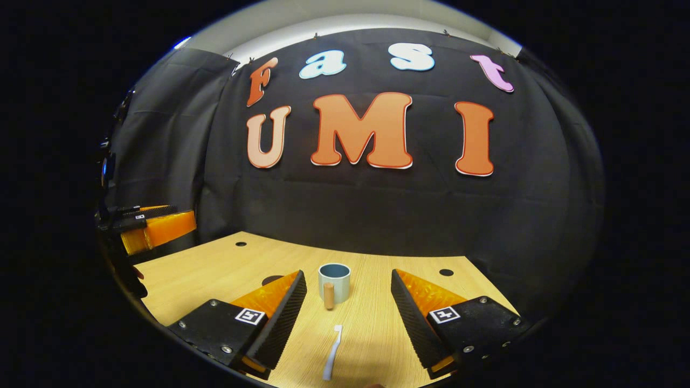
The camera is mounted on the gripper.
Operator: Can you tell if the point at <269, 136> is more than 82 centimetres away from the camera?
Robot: no
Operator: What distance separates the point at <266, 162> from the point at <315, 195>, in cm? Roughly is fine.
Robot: Straight-line distance, the point at <266, 162> to the point at <315, 195>: 29 centimetres.
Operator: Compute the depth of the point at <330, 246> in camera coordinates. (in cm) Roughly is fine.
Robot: The camera sees the point at <330, 246> at a depth of 67 centimetres.
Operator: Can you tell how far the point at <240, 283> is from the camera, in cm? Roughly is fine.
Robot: Judging by eye, the point at <240, 283> is 32 centimetres from the camera.
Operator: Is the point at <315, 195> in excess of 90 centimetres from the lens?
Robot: no
